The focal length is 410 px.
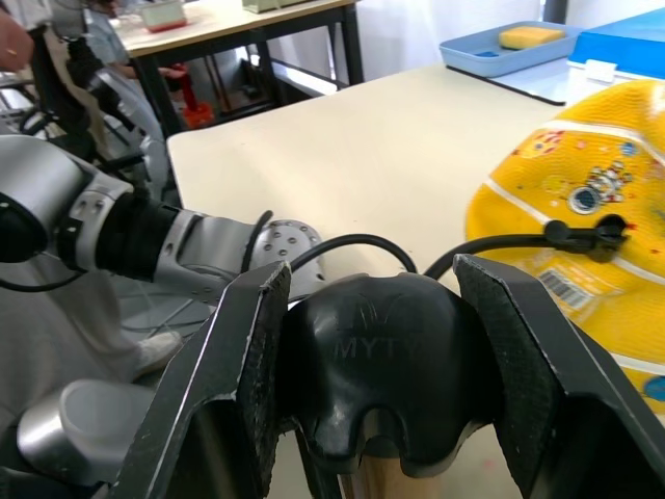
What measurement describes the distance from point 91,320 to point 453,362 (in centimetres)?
98.2

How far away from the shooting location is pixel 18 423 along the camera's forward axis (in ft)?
1.17

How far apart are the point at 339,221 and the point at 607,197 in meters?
0.26

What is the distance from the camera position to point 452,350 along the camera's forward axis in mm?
73

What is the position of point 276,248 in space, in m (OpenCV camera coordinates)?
(-0.037, 0.003, 0.277)

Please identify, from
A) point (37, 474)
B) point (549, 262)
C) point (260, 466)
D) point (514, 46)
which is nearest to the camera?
point (260, 466)

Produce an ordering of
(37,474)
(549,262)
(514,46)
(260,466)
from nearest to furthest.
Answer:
(260,466) → (549,262) → (37,474) → (514,46)

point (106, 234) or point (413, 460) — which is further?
point (106, 234)

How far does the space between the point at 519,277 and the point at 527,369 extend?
0.060 feet

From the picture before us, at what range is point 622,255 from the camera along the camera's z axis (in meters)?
0.21

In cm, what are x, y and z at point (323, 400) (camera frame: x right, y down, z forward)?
(-0.1, 2.7, 7.1)

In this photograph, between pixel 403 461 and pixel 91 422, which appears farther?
pixel 91 422

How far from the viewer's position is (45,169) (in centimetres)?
25.9

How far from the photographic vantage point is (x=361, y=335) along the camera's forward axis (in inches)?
2.93

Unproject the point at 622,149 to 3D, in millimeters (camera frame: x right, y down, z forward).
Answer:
(154, -51, 214)

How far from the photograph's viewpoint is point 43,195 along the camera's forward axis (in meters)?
0.25

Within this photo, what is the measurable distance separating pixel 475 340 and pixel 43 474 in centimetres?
39.0

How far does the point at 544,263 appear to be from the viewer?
0.23 m

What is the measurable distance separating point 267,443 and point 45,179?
26.5 centimetres

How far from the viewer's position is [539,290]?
0.231 ft

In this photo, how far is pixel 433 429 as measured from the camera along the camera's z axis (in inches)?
2.63

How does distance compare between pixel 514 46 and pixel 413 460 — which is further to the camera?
pixel 514 46

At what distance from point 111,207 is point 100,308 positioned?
73.7 cm
